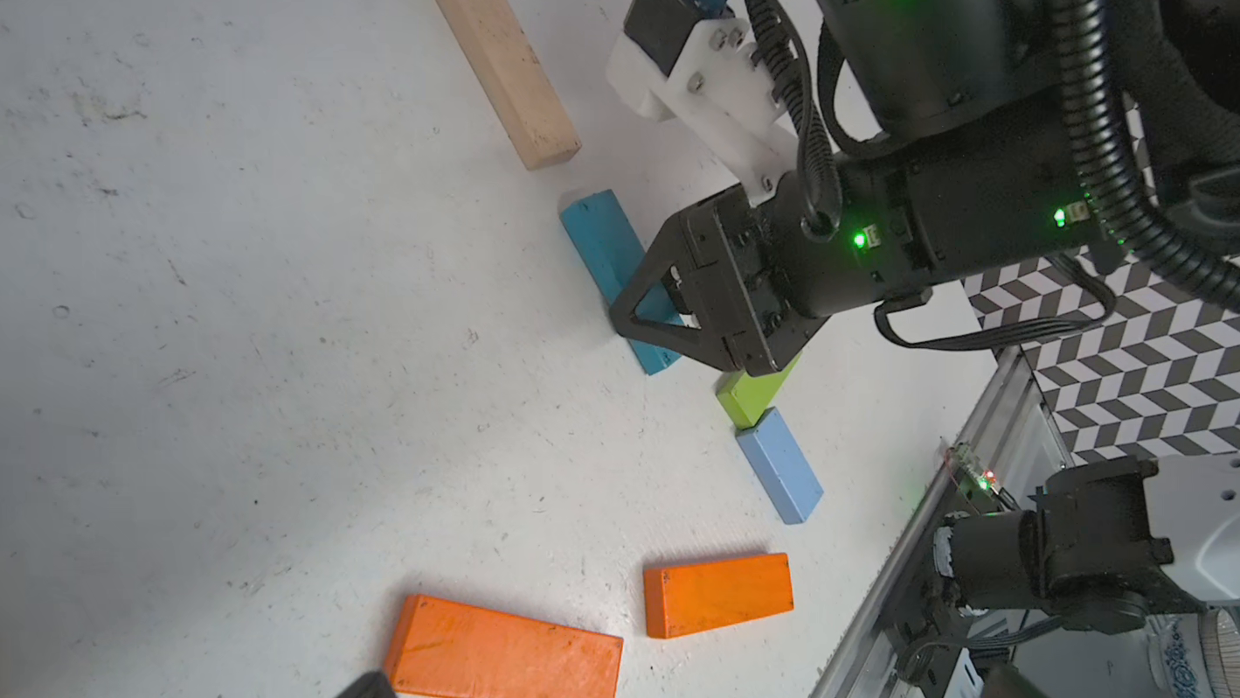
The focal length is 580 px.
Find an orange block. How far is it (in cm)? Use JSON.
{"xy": [469, 653], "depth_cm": 21.1}
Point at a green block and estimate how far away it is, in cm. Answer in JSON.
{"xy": [737, 401], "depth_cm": 33.6}
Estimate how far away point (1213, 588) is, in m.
0.286
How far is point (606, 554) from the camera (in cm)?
27.1
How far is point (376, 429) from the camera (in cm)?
22.1
